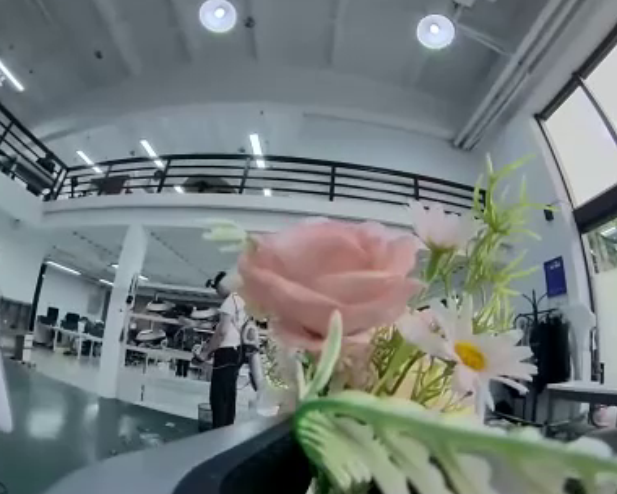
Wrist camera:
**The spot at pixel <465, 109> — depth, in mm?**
about 4677 millimeters

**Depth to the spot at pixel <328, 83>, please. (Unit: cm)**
about 464.7 centimeters

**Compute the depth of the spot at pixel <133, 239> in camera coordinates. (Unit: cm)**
about 327.3 centimeters

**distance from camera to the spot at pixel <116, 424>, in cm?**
about 174.2 centimeters

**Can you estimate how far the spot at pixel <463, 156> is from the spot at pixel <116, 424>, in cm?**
about 685.3 centimeters

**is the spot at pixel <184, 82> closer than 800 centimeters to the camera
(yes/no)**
yes

